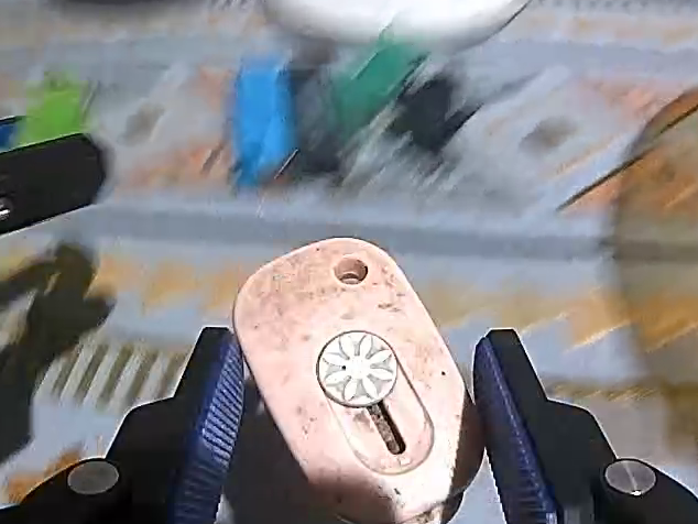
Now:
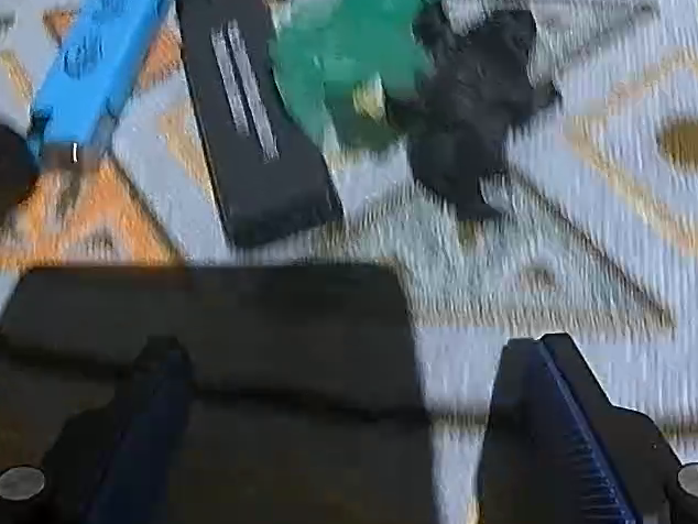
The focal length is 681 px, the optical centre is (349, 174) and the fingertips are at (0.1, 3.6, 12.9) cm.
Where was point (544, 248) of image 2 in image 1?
[457, 183]
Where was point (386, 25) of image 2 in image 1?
[376, 83]
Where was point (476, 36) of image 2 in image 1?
[429, 87]
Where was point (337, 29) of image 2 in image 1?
[345, 85]
